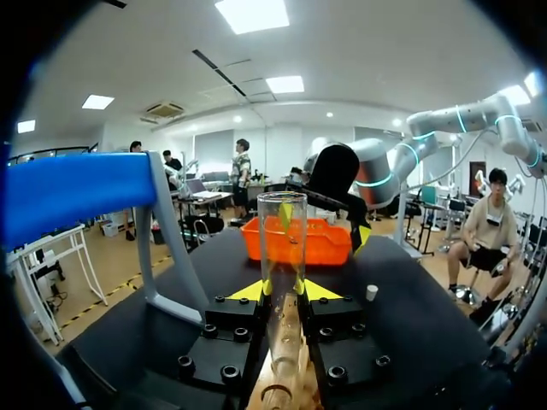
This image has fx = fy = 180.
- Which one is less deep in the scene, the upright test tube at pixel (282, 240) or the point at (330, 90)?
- The upright test tube at pixel (282, 240).
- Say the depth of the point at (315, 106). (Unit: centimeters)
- Approx. 341.6 centimeters.
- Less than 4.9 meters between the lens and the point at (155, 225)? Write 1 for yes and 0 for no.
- 1
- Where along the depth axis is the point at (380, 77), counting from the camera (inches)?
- Approx. 76.6 inches.
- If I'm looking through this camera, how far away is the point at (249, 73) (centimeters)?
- Approx. 217.9 centimeters.
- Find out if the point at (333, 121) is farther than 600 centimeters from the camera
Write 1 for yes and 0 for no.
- 0
